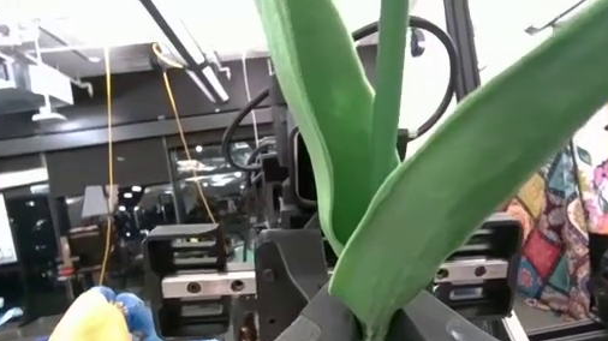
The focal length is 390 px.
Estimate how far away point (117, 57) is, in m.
4.08
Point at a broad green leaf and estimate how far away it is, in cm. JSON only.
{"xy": [514, 123], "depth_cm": 6.4}
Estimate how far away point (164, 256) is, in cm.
18.1
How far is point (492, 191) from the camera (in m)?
0.07
